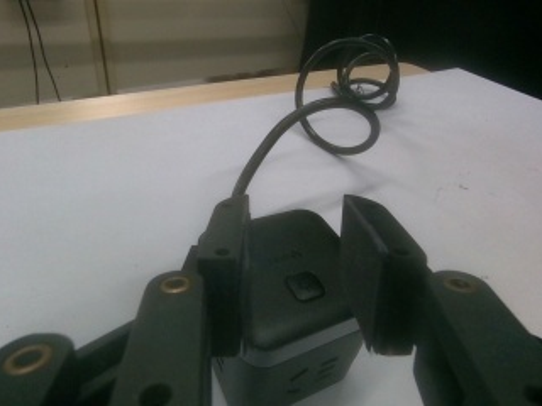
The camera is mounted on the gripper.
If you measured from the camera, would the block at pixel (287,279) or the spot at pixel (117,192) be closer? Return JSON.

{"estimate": "block at pixel (287,279)"}

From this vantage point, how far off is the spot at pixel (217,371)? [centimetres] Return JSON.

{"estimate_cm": 15.3}

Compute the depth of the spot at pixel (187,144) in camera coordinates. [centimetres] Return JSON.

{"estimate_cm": 31.5}

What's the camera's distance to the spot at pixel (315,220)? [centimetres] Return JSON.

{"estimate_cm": 16.7}

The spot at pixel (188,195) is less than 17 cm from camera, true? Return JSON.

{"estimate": false}

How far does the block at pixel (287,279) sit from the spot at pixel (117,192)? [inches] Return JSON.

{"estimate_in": 6.6}

